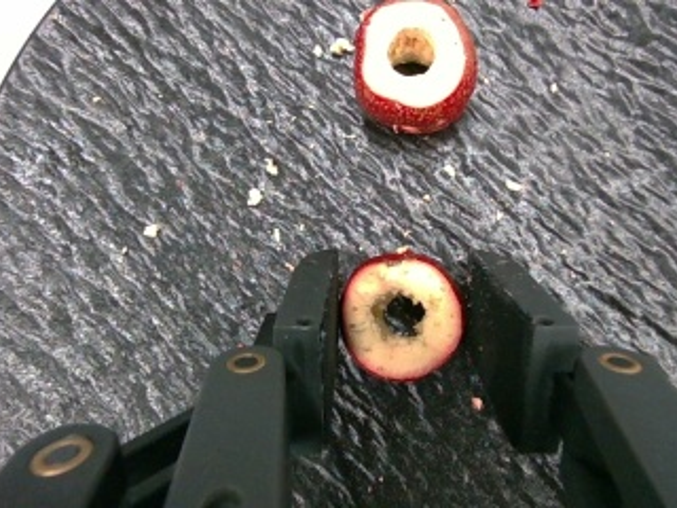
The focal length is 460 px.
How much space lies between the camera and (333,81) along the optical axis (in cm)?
12.4

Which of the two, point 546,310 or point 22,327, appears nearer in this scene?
point 546,310

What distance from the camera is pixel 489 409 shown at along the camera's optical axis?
4.37 inches

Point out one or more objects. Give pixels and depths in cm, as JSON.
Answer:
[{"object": "plate", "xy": [125, 212], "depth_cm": 12.7}]

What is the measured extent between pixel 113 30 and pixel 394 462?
0.134m

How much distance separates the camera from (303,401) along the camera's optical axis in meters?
0.074

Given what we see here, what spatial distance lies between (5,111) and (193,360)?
0.082 metres

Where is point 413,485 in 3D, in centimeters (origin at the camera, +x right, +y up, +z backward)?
(1.9, -5.7, -11.1)

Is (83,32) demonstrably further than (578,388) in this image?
Yes

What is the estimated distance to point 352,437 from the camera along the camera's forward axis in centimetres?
11.6

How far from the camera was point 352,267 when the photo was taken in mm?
120

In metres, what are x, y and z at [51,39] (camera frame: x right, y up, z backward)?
(-0.075, 0.056, -0.124)

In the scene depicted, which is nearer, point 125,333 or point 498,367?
point 498,367

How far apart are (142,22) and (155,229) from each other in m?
0.056

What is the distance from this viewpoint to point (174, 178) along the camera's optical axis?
128mm

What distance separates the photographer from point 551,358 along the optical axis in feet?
0.227

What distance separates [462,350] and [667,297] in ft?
0.161

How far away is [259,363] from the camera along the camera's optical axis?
6.9 cm
